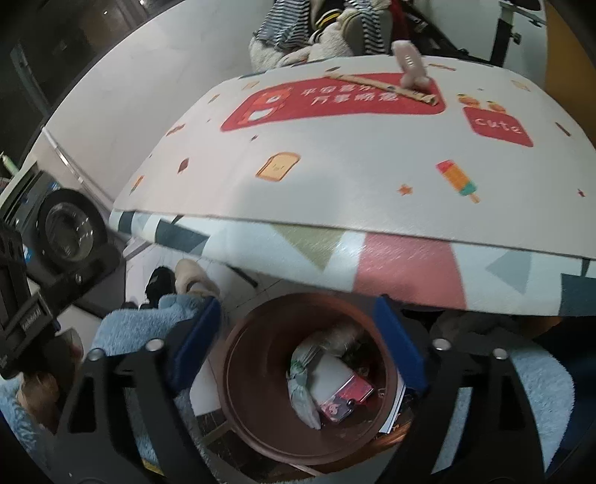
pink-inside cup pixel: Can't see any pink-inside cup
camera depth of the brown bin seen at (x=238, y=391): 0.306 m
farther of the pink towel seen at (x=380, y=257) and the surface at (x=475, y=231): Not visible
